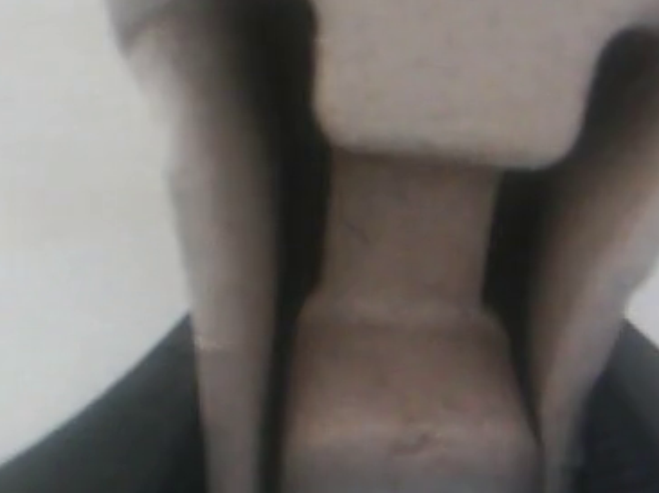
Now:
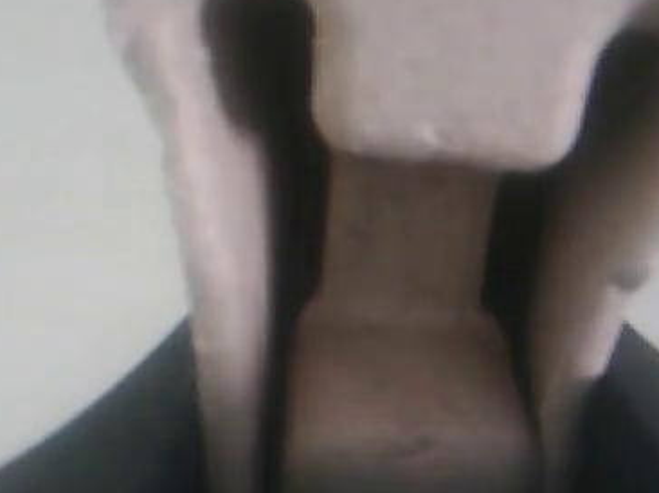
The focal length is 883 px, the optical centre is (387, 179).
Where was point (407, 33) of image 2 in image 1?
moved
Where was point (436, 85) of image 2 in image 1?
moved
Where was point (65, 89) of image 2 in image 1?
out of view
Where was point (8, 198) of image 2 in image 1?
out of view
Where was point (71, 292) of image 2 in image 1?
out of view
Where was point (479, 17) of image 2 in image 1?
moved
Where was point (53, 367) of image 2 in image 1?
out of view
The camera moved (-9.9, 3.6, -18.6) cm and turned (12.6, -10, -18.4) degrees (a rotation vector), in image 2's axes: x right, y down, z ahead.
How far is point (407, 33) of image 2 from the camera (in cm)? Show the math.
In image 1: it moved, so can't triangulate
Estimated depth ≈ 7.8 cm
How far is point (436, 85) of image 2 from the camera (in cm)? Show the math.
In image 1: it moved, so can't triangulate
Estimated depth ≈ 8.0 cm
